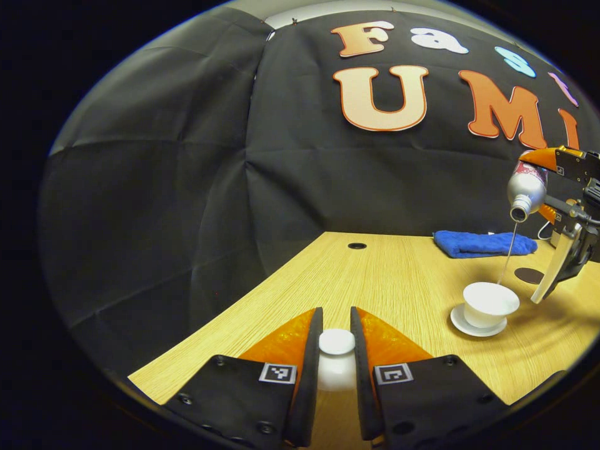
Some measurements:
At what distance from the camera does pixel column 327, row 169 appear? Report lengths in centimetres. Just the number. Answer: 63.5
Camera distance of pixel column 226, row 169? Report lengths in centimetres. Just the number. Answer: 56.6
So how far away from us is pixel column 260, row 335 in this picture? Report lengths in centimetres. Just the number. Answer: 21.1
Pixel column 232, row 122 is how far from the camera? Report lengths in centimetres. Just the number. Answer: 54.1
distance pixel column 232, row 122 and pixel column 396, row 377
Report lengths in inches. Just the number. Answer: 27.9
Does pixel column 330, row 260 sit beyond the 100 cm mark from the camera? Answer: no
